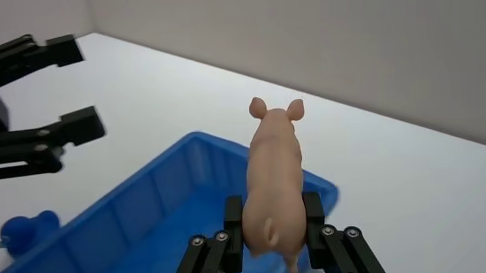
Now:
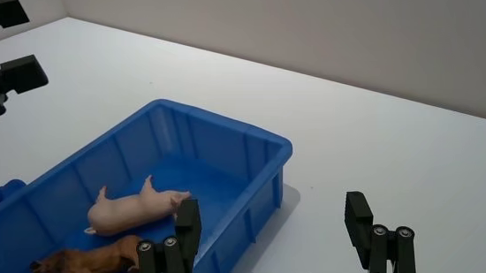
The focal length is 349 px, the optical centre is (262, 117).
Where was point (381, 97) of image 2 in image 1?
[419, 129]
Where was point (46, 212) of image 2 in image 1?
[82, 253]
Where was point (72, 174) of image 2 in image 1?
[108, 213]
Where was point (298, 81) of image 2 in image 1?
[330, 109]
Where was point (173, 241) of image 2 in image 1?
on the gripper
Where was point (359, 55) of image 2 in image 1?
[396, 84]
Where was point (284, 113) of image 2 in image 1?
[318, 144]
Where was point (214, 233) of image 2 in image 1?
out of view
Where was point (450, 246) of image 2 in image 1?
out of view
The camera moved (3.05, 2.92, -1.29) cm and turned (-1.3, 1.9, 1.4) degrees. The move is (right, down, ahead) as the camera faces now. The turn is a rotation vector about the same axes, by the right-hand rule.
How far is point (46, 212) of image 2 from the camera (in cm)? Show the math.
In image 1: (82, 253)
Lens distortion: small
With the camera's turn undone = (82, 253) rotated by (1.3, -1.9, -1.4) degrees = (72, 251)
Shift in y = 251 − 212 = 39 px
Pixels from centre = 251 − 117 = 134 px
Depth = (focal length × move down − pixels from centre × move ahead) / shift = (349 × 2.92 − 134 × (-1.29)) / 39 = (1019.08 − (-172.86)) / 39 = 1191.94 / 39 = 30.6 cm
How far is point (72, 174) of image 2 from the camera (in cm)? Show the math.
In image 1: (108, 213)
Lens distortion: small
With the camera's turn undone = (108, 213) rotated by (1.3, -1.9, -1.4) degrees = (97, 210)
Shift in y = 210 − 174 = 36 px
Pixels from centre = 210 − 117 = 93 px
Depth = (focal length × move down − pixels from centre × move ahead) / shift = (349 × 2.92 − 93 × (-1.29)) / 36 = (1019.08 − (-119.97)) / 36 = 1139.05 / 36 = 31.6 cm
